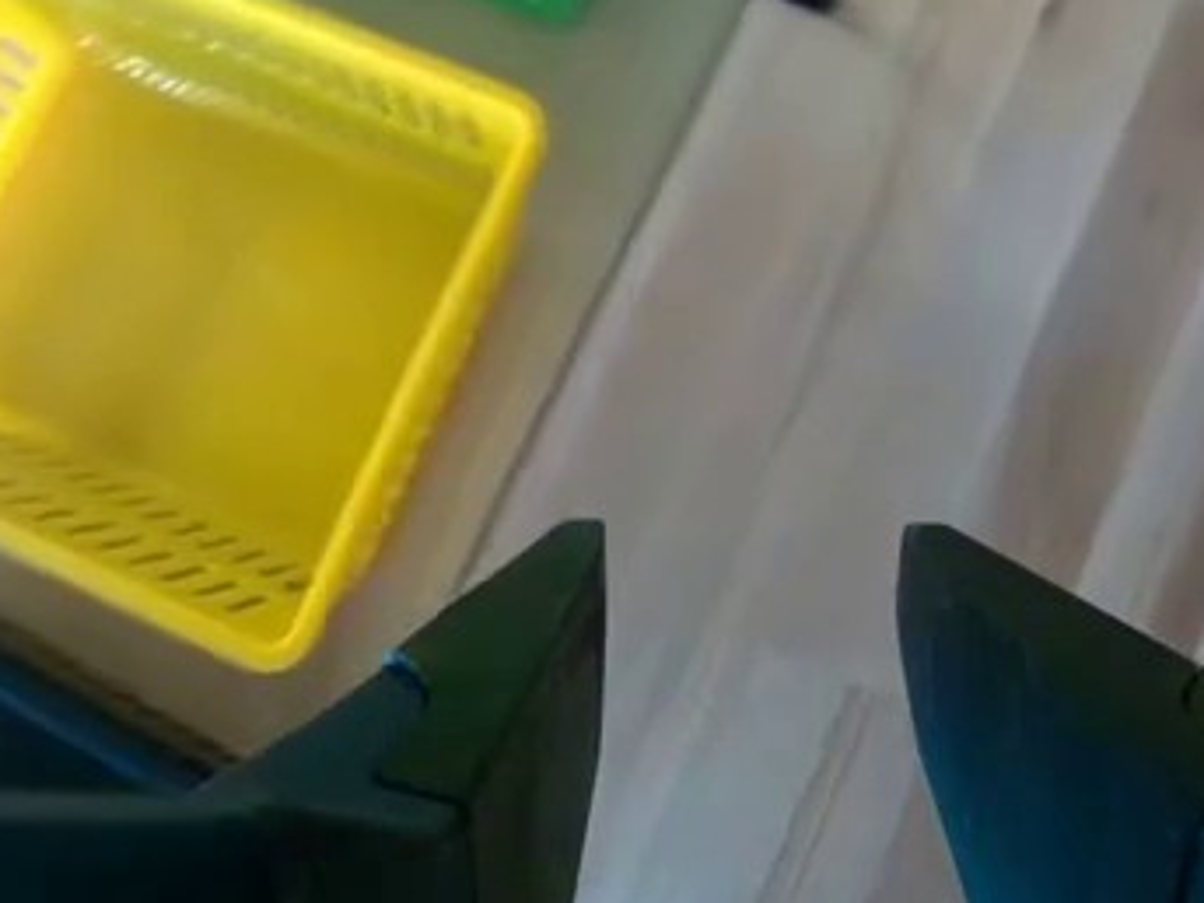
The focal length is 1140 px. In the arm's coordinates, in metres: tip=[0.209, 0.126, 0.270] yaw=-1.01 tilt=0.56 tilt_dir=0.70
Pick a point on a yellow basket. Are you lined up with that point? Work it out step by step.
Yellow basket: at (89, 243)
Going straight down, the gripper lands at: (778, 604)
Error right in the picture ≈ -0.165 m
Error up in the picture ≈ 0.086 m
Picture right, in the arm's axes = (cos(yaw), sin(yaw)) = (cos(-1.01), sin(-1.01)) = (0.532, -0.847)
Picture up, in the arm's axes = (-sin(yaw), cos(yaw)) = (0.847, 0.532)
Move = error right × picture right + error up × picture up = -0.165 × (0.532, -0.847) + 0.086 × (0.847, 0.532) = (-0.015, 0.186) m
Goal = tip + move = (0.209, 0.126) + (-0.015, 0.186) = (0.194, 0.312) m
Distance to move = √((-0.015)² + 0.186²) = 0.187 m
Lined up (within 0.02 m)? 0.187 ≥ 0.02, so no
